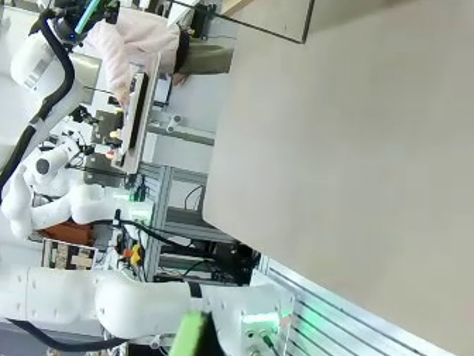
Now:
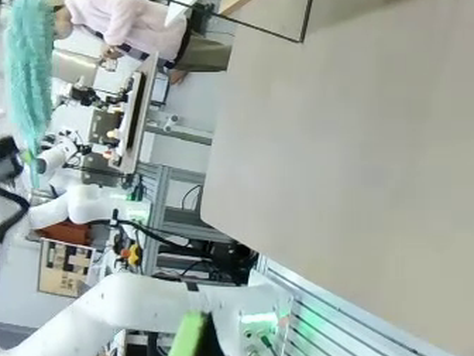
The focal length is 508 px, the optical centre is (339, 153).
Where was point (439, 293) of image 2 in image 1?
[440, 293]
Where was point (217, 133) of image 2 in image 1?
[219, 133]
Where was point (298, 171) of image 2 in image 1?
[300, 171]
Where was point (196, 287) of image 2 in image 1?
[198, 287]
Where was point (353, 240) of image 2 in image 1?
[354, 241]
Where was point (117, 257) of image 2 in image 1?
[120, 257]
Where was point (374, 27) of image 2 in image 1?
[376, 28]
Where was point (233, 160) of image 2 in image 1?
[235, 160]
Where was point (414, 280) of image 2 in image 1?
[415, 280]
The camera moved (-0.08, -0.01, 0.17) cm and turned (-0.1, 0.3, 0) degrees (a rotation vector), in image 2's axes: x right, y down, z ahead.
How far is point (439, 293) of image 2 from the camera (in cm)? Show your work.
Match in image 1: (440, 293)
Lens distortion: too large to triangulate
Depth by eye ≈ 49.2 cm
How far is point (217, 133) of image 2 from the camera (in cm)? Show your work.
Match in image 1: (219, 133)
Lens distortion: small
With the camera's turn undone = (219, 133) rotated by (0.1, -0.3, 0) degrees = (216, 132)
Shift in x = 216 - 217 = -1 px, too small to triangulate
Depth by eye ≈ 121.0 cm
